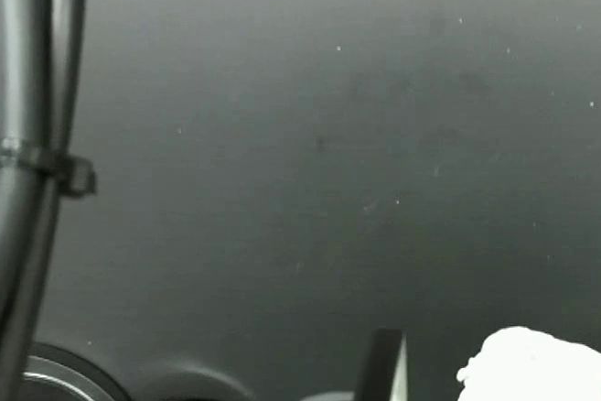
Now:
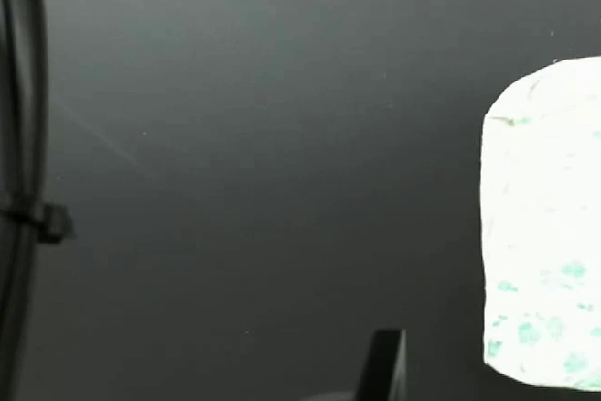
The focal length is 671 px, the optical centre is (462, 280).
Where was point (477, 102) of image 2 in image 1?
out of view
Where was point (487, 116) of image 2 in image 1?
out of view
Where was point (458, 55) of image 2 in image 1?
out of view
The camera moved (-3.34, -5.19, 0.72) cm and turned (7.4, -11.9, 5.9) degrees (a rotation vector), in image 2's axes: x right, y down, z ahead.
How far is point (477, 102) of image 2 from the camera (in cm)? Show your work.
Same point in image 1: out of view, so can't triangulate
Depth: about 35.1 cm
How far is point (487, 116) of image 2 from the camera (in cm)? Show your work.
Same point in image 1: out of view, so can't triangulate
Depth: about 35.0 cm
